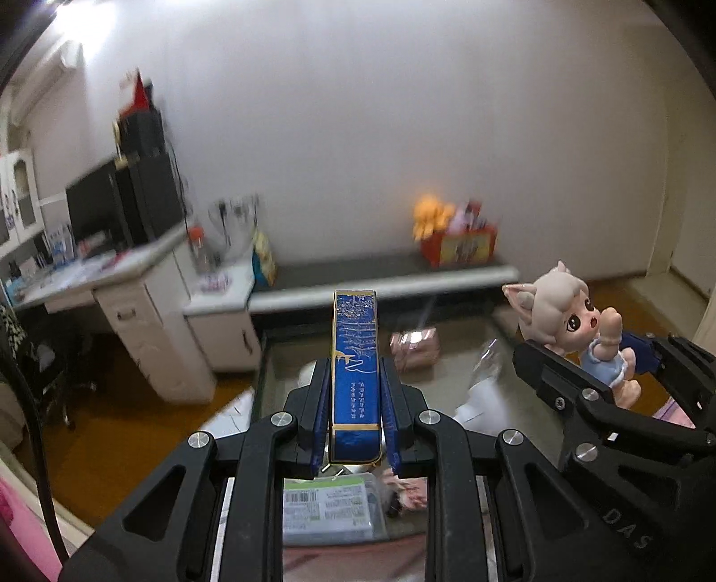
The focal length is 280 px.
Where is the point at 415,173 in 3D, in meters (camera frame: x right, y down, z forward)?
(0.285, -0.543, 1.135)

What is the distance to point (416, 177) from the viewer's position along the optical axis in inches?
45.06

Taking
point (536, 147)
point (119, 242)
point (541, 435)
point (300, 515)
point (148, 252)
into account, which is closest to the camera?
point (300, 515)

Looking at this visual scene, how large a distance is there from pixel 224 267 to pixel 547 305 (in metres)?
1.348

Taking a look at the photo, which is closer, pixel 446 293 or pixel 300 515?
pixel 300 515

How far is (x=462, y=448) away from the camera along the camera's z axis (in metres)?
0.061

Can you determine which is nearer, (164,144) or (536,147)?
(164,144)

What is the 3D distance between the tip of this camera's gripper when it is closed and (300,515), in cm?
12.9

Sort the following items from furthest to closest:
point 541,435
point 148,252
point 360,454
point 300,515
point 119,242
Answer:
1. point 119,242
2. point 148,252
3. point 541,435
4. point 300,515
5. point 360,454

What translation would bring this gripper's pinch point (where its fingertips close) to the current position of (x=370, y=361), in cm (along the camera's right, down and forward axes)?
(0.8, -0.9, -2.3)

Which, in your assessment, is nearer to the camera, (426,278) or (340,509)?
(340,509)

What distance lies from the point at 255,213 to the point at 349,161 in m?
0.480

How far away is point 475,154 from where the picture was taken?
1.092m

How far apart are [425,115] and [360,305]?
122.1 cm

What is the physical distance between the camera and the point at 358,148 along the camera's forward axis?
1.061 metres

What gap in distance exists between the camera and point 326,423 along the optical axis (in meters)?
0.089

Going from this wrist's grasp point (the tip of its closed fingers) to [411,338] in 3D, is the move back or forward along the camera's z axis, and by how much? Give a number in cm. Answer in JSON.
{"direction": "forward", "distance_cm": 15.6}

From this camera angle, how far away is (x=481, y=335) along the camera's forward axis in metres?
0.320

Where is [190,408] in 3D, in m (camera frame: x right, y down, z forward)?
(-0.743, 0.525, 1.041)

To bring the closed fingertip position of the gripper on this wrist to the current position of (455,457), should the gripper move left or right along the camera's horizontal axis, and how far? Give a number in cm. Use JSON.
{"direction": "right", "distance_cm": 2.7}

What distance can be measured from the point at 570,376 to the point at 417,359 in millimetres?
229

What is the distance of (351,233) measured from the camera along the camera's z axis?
126.0 centimetres

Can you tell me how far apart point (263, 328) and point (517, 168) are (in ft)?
4.740

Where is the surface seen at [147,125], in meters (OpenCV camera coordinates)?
(-0.820, -0.680, 0.717)

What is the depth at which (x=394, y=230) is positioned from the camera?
1.272 meters

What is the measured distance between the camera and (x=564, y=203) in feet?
4.025

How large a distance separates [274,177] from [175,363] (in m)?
0.891
